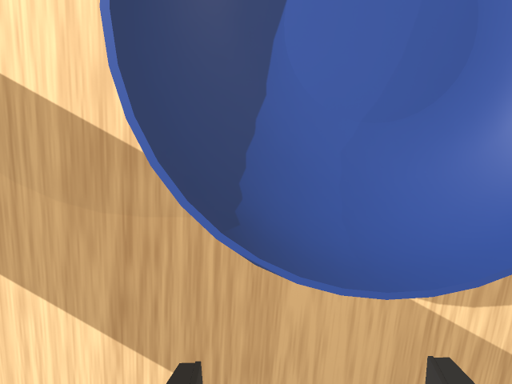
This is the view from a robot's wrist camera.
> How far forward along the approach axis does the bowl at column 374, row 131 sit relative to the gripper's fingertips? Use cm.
9.3 cm.
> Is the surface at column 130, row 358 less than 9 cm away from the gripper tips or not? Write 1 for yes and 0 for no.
0
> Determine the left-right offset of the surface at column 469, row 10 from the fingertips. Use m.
Right by 0.069 m.
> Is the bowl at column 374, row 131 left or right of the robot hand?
Right.
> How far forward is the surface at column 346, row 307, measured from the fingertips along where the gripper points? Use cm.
9.8 cm.
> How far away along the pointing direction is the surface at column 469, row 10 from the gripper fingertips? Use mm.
94 mm.
